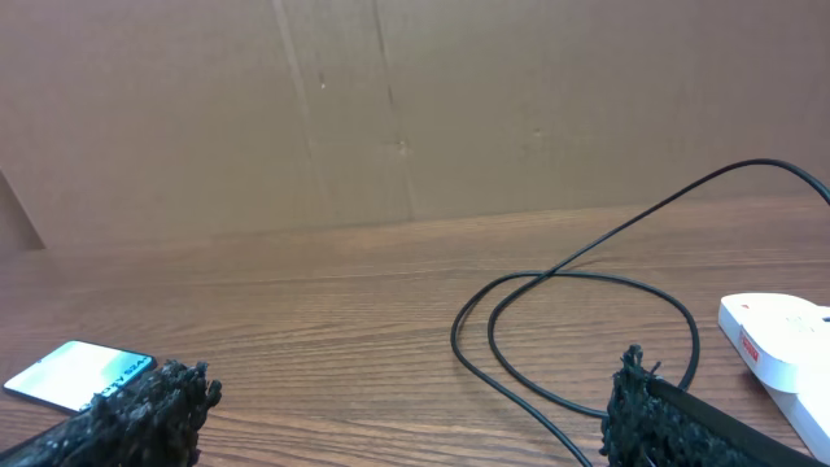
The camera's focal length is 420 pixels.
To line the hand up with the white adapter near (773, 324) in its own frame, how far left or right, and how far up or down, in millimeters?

Right 239 mm / down 99 mm.

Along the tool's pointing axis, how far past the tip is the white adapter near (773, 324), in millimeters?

About 156 mm.

